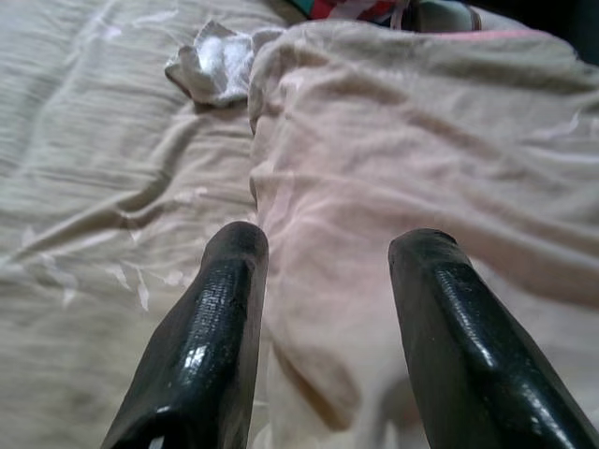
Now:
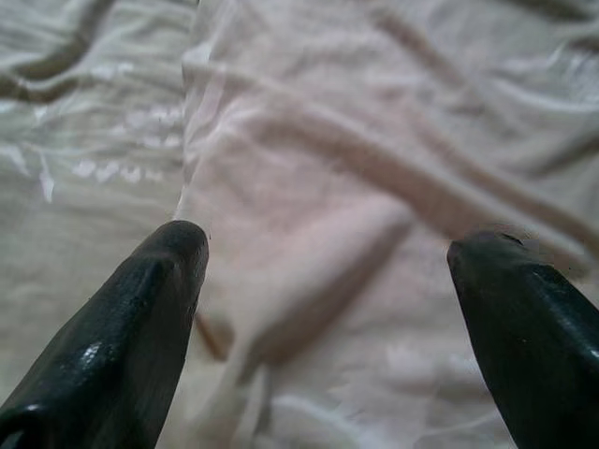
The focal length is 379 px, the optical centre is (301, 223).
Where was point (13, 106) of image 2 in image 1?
[116, 233]
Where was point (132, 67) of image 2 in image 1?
[206, 190]
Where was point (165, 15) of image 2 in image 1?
[228, 147]
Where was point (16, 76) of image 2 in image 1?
[119, 210]
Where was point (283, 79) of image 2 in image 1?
[343, 173]
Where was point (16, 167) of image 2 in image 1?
[119, 283]
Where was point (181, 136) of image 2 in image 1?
hidden
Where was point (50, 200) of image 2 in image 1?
[146, 308]
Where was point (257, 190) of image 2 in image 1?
[340, 267]
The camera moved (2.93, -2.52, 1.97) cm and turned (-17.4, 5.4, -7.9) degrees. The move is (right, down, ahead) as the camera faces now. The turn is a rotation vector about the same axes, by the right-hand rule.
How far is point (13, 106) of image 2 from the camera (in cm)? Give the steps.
In image 1: (116, 233)
Lens distortion: small
With the camera's turn undone = (116, 233) rotated by (17.4, -5.4, 7.9) degrees = (67, 81)
Shift in x = 67 − 13 = 54 px
Pixels from centre = 67 − 301 = -234 px
Depth = (focal length × move right − pixels from centre × move ahead) / shift = (379 × 2.93 − (-234) × 1.97) / 54 = (1110.47 − (-460.98)) / 54 = 1571.45 / 54 = 29.1 cm
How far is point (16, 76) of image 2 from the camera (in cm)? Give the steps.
In image 1: (119, 210)
Lens distortion: small
With the camera's turn undone = (119, 210) rotated by (17.4, -5.4, 7.9) degrees = (70, 54)
Shift in x = 70 − 16 = 54 px
Pixels from centre = 70 − 301 = -231 px
Depth = (focal length × move right − pixels from centre × move ahead) / shift = (379 × 2.93 − (-231) × 1.97) / 54 = (1110.47 − (-455.07)) / 54 = 1565.54 / 54 = 29.0 cm
